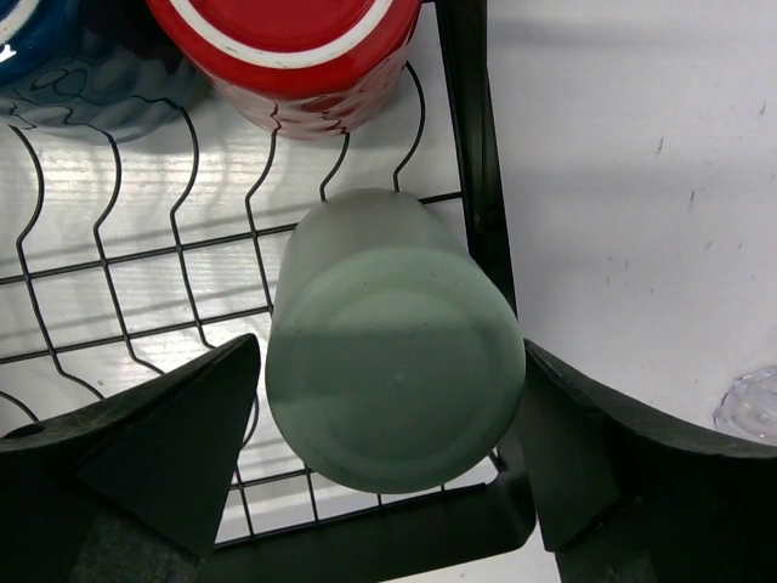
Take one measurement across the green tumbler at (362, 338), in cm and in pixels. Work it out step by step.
Actual span ≈ 6.0 cm
Opposite edges: (273, 325), (525, 363)
Span in pixels = √((525 − 273)² + (363 − 325)²) = 255 px
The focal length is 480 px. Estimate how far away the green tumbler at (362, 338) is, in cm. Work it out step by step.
Depth = focal length × actual span / span in pixels = 480 × 6.0 / 255 = 11.3 cm
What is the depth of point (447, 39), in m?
0.226
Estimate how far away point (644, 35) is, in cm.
25.1
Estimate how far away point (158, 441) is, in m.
0.089
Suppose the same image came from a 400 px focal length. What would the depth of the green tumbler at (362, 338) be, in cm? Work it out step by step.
Depth = focal length × actual span / span in pixels = 400 × 6.0 / 255 = 9.4 cm
